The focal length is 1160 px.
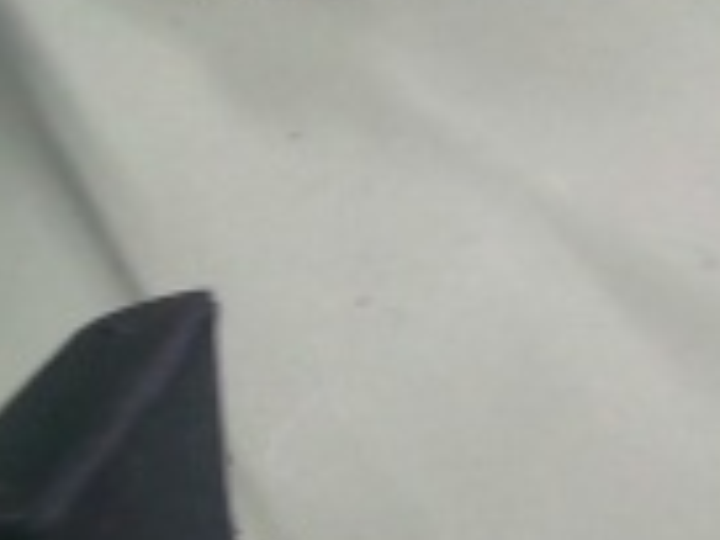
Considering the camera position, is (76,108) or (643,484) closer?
(643,484)

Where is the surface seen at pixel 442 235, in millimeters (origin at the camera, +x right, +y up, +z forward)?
(18, 7, 249)

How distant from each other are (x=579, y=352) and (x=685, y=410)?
0.024 meters

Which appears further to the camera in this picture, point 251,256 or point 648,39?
point 648,39

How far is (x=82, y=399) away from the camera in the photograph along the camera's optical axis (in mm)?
87

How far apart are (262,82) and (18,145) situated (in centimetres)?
5.8

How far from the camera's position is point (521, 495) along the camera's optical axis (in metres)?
0.211

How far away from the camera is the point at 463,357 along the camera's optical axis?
0.230 metres

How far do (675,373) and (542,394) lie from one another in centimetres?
2.6

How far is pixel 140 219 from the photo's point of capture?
26.3 centimetres

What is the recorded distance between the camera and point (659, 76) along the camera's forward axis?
0.269 m

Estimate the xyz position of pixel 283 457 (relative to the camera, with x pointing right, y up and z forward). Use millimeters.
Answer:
(-14, -36, 222)

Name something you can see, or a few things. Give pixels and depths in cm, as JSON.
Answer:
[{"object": "tray", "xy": [653, 362], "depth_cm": 22.3}]

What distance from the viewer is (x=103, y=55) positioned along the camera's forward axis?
0.973 feet

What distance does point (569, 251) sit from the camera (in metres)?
0.243

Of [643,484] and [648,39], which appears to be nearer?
[643,484]

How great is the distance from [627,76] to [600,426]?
0.312ft

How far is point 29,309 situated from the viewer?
25.2cm
